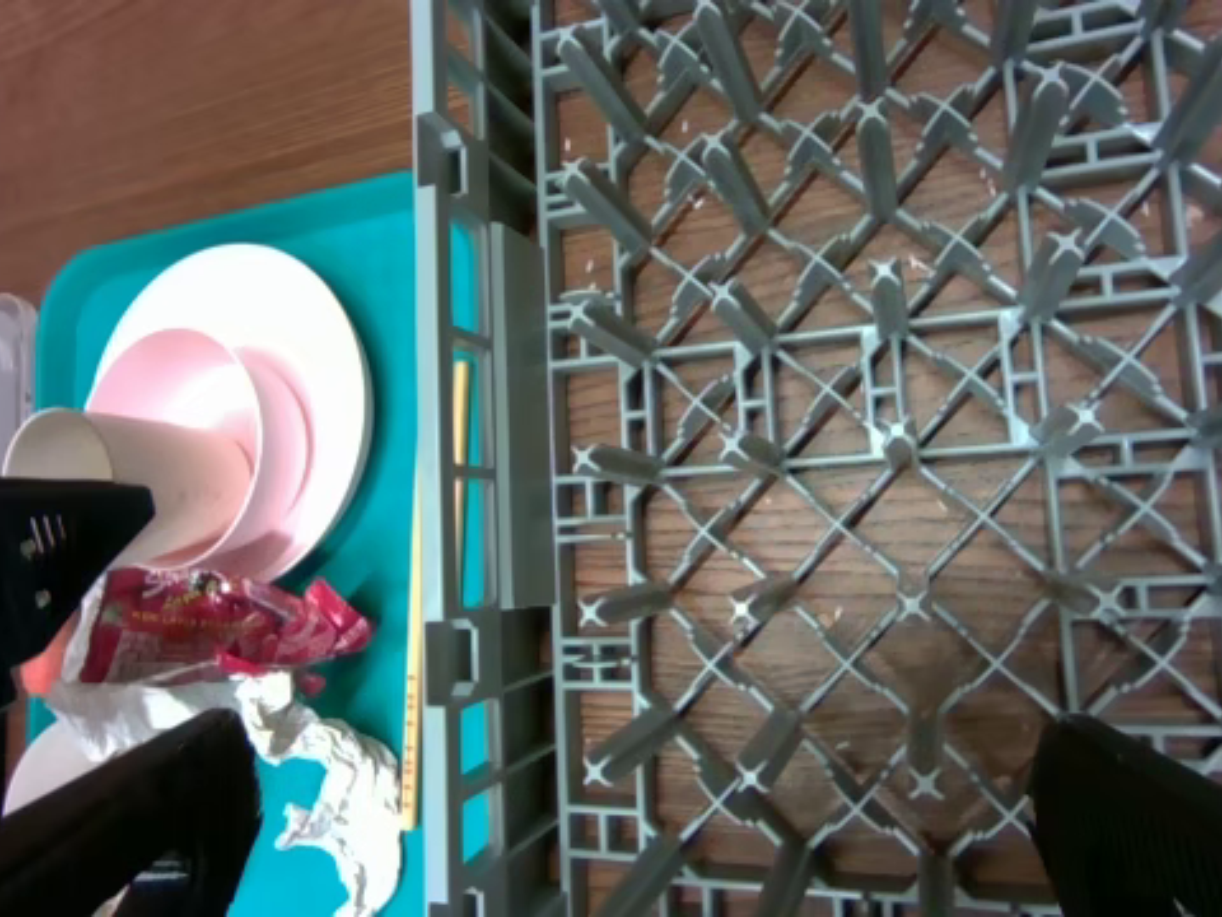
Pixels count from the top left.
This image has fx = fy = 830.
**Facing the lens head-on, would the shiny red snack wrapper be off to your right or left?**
Right.

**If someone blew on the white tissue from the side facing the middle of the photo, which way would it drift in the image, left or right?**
Left.

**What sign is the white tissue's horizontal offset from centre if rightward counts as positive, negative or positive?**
Negative.

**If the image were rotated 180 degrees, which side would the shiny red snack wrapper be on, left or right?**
Right.

